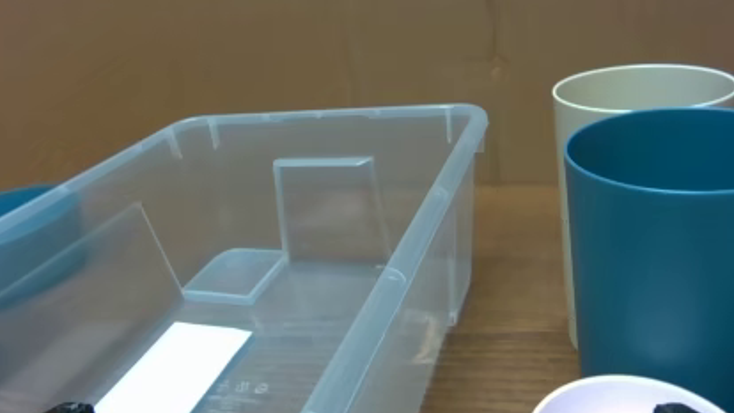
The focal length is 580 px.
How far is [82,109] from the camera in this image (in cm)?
75.1

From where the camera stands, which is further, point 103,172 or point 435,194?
point 103,172

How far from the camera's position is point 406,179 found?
0.456 meters

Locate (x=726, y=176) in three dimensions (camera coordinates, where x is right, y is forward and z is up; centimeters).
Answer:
(16.1, 25.7, 1.3)

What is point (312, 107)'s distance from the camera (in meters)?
0.652

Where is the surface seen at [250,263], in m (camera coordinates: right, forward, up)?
(-0.105, 0.518, -0.052)

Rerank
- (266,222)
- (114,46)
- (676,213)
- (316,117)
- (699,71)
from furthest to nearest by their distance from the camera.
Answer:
(114,46) > (266,222) > (316,117) > (699,71) > (676,213)

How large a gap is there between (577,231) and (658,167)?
70 mm

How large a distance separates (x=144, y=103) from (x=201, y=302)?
0.349 meters

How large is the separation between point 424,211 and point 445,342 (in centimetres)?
15.4

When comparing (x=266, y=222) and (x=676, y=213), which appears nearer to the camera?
(x=676, y=213)

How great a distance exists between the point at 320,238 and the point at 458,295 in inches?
5.92

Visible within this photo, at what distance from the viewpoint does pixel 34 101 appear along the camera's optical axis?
2.531 ft

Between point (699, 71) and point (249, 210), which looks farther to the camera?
point (249, 210)

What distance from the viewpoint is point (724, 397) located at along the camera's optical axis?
229 millimetres

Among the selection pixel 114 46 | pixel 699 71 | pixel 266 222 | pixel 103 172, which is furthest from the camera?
pixel 114 46

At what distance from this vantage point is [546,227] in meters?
0.522

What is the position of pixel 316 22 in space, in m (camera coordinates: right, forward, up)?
(-0.053, 0.606, 0.192)

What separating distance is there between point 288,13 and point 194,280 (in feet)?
0.976

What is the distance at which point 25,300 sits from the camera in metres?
0.358

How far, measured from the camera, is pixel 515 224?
0.535 m

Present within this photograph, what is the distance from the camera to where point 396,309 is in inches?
8.44

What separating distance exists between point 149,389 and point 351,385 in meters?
0.260
